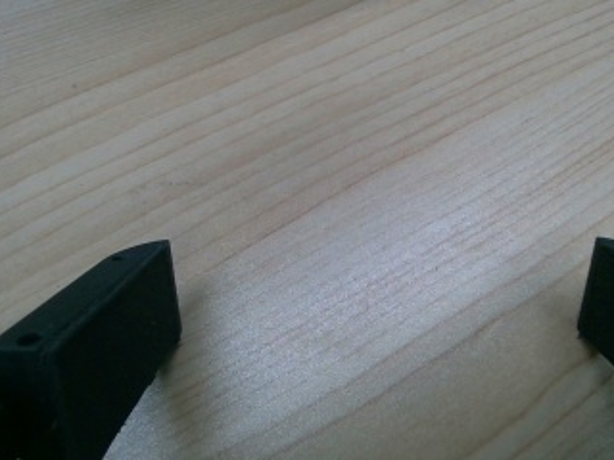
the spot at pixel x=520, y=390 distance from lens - 101 mm
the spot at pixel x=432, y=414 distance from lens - 100 mm
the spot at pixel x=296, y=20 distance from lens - 170 mm
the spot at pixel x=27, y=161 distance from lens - 146 mm
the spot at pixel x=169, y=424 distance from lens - 103 mm
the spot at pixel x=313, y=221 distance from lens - 127 mm
